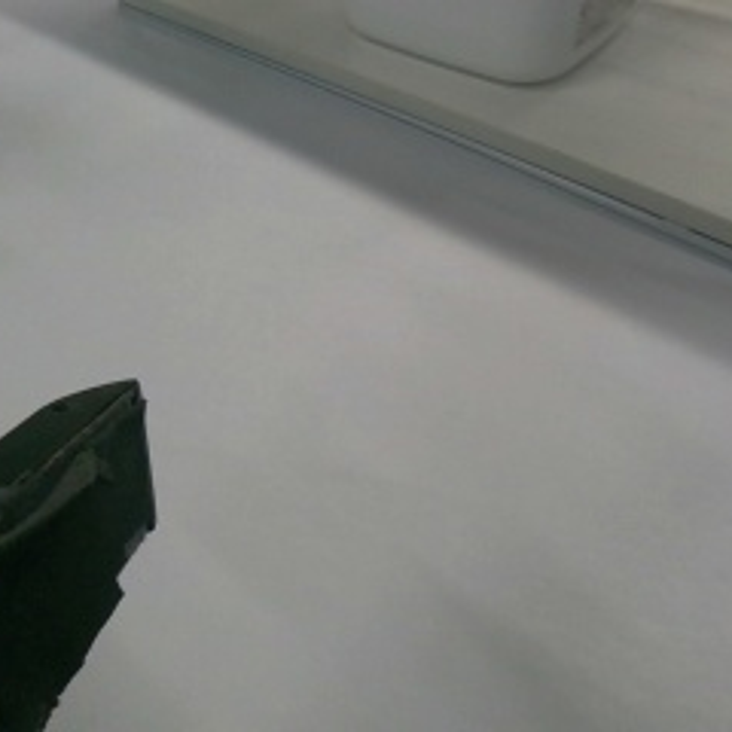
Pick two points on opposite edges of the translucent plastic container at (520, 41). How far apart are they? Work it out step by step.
True span ≈ 10.1 cm
Edge pixels: (376, 41), (605, 41)
Span in the image = 605 - 376 = 229 px
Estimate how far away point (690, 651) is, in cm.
15.4
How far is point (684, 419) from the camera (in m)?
0.192
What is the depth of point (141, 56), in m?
0.338
